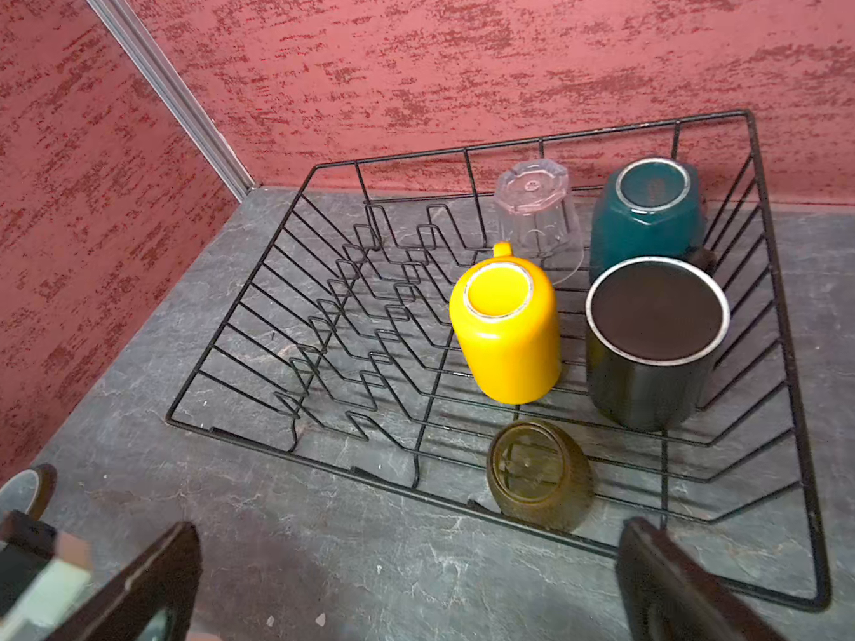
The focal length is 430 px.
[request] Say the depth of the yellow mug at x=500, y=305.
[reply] 0.312 m.
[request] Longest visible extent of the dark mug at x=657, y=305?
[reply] 0.116 m.
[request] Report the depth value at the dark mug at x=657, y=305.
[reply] 0.274 m.
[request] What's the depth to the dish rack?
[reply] 0.491 m.
